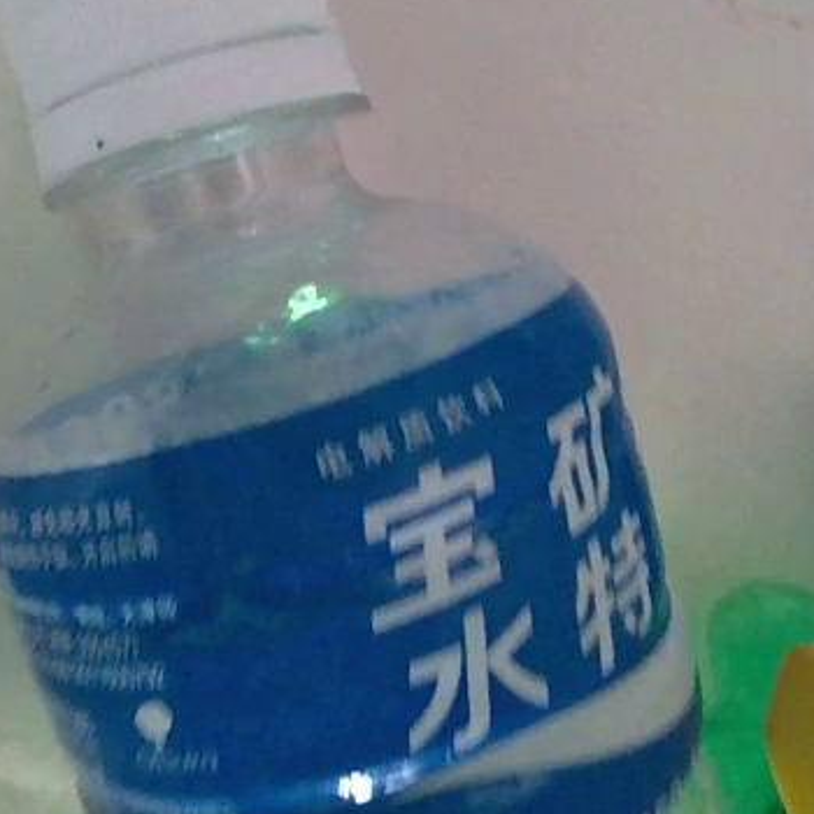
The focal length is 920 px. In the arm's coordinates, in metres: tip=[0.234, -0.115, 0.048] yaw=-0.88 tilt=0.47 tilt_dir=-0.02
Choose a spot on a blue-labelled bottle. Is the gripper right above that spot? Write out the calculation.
Blue-labelled bottle: at (329, 559)
Spot straight below the gripper: (328, 694)
Offset right in the image: about -0.009 m
Offset up in the image: about 0.023 m
Image right, in the arm's axes = (cos(yaw), sin(yaw)) = (cos(-0.88), sin(-0.88)) = (0.637, -0.771)
Image up, in the arm's axes = (-sin(yaw), cos(yaw)) = (0.771, 0.637)
Move = offset right * image right + offset up * image up = -0.009 * (0.637, -0.771) + 0.023 * (0.771, 0.637) = (0.012, 0.022) m
Target = tip + move = (0.234, -0.115) + (0.012, 0.022) = (0.246, -0.093) m
Length of the move = sqrt(0.012^2 + 0.022^2) = 0.025 m
Lined up (within 0.02 m)? 0.025 >= 0.02, so no
